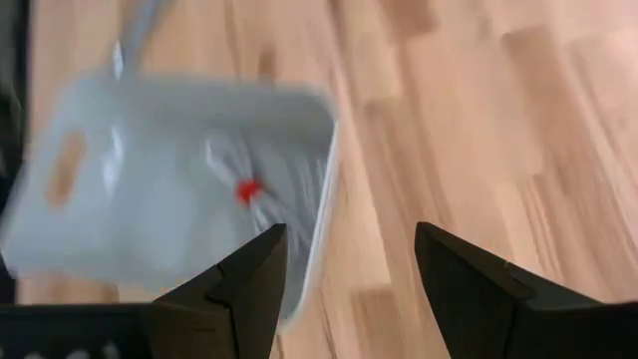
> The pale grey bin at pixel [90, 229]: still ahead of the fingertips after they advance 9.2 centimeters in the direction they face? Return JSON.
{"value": true}
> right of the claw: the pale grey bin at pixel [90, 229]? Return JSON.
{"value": false}
